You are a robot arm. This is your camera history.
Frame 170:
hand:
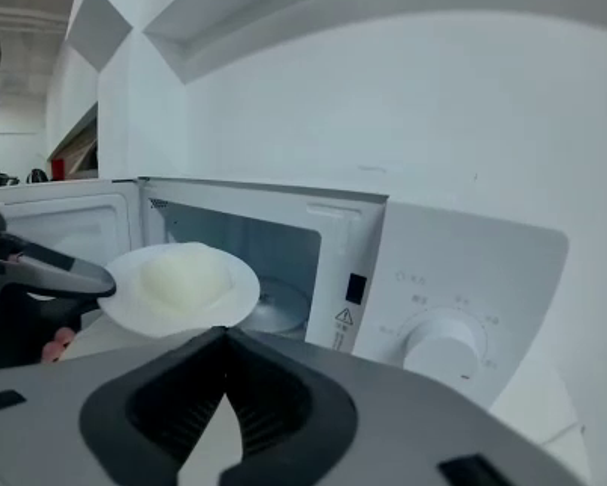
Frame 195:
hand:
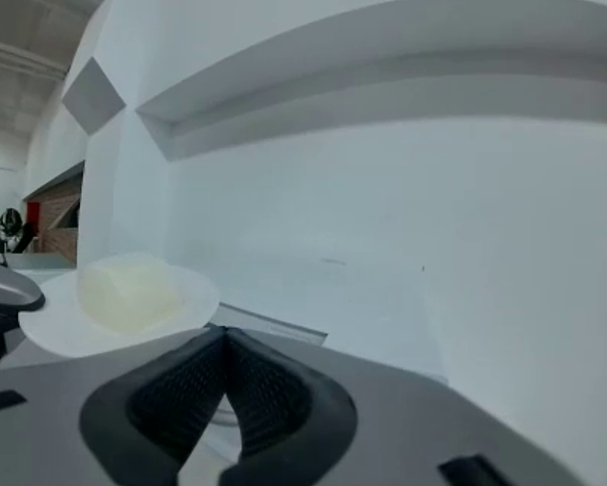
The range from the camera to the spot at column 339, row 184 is 19.5 inches.
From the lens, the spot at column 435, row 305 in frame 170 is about 4.7 inches away.
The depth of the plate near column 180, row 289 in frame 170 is 6.5 inches.
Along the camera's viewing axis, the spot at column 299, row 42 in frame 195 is 15.1 inches out.
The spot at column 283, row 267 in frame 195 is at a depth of 21.5 inches.
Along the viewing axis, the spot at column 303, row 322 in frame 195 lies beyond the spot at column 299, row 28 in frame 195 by 7.3 inches.
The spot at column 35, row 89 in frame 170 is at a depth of 67.8 inches.
